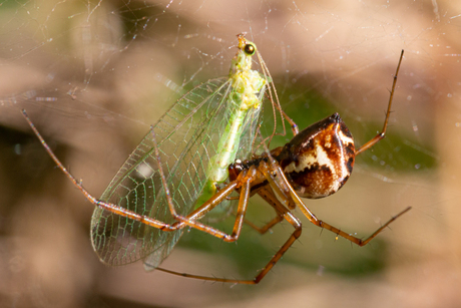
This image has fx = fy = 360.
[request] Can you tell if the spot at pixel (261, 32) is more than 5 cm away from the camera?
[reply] No.
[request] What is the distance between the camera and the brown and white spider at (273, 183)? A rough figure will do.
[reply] Depth: 2 cm.
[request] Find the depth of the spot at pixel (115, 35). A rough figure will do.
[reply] 2 cm from the camera.
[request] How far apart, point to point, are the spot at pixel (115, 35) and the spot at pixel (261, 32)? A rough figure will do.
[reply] Roughly 1 cm in a straight line.
